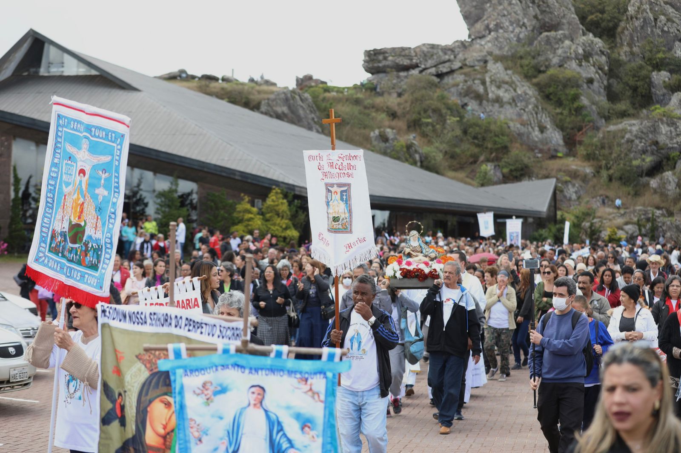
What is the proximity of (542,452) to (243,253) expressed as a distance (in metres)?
10.9

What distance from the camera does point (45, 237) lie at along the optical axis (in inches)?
227

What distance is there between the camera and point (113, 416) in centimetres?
504

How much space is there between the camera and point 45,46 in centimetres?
3894

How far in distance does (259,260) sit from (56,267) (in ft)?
40.0

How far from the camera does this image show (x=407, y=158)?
2574 inches

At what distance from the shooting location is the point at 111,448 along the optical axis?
5.00 metres

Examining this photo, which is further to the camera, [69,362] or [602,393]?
[69,362]

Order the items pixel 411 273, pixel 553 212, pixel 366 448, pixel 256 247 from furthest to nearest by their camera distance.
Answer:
pixel 553 212
pixel 256 247
pixel 411 273
pixel 366 448

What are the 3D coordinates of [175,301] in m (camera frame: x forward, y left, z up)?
(7.22, 1.60, -0.73)

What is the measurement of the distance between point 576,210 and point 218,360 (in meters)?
55.3

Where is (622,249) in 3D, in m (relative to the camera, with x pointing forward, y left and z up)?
(30.38, -11.47, -0.93)

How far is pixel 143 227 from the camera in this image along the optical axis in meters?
25.4

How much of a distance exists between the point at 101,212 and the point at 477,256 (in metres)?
14.4

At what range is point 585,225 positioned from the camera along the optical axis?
52.4 m

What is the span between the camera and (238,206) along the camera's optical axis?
1093 inches

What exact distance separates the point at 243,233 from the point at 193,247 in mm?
2661

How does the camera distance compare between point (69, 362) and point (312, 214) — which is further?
point (312, 214)

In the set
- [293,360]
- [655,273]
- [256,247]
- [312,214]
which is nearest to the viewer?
[293,360]

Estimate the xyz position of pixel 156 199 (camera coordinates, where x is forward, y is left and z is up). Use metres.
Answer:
(28.84, 7.10, 1.06)

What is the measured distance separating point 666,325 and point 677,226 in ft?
182

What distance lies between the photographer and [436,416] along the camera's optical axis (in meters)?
10.1

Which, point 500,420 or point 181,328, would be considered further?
point 500,420
